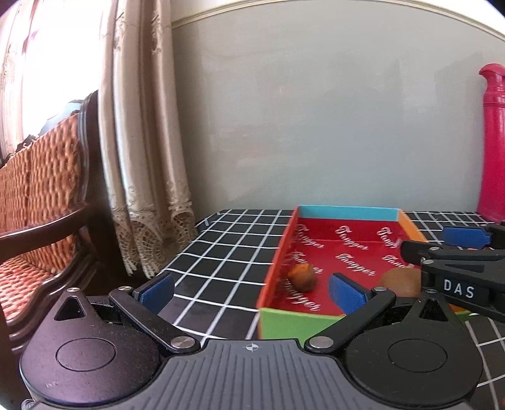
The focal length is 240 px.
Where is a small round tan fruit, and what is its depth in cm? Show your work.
Pixel: (302, 278)
Opposite edges: (290, 282), (315, 273)
Apparent span = sqrt((315 - 290)**2 + (282 - 273)**2) = 27 px
Actual span ~ 3.1 cm
Depth = focal length * actual span / apparent span = 240 * 3.1 / 27 = 27.6 cm
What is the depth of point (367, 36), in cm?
38.6
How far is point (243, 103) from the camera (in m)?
0.53
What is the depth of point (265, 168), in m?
0.57
